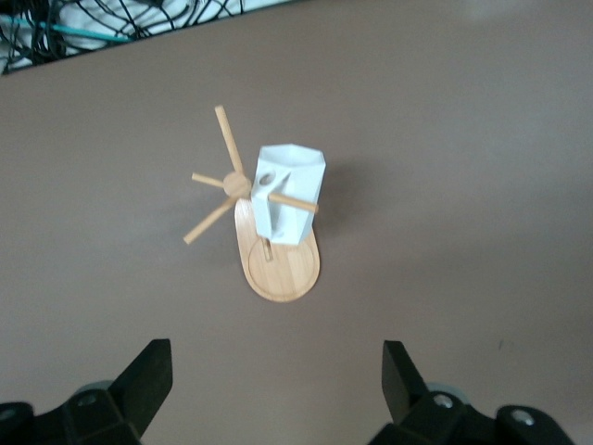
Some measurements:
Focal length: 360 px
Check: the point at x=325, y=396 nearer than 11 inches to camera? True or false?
False
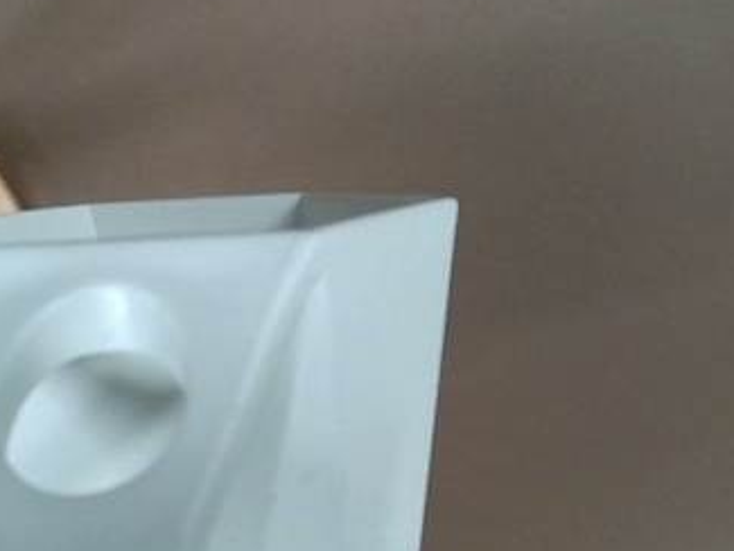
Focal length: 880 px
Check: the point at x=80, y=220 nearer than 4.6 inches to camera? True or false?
False
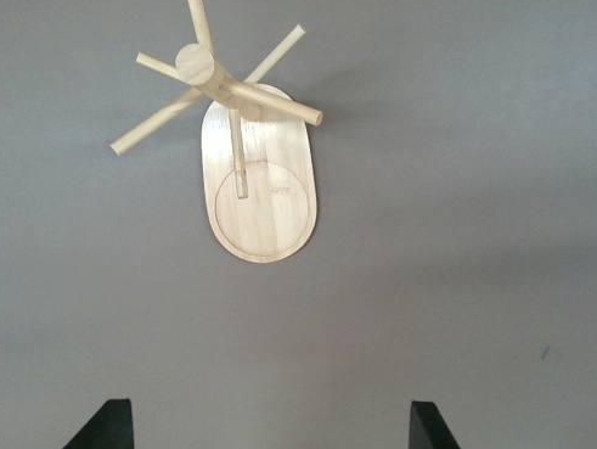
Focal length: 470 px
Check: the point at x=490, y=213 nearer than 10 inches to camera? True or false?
False
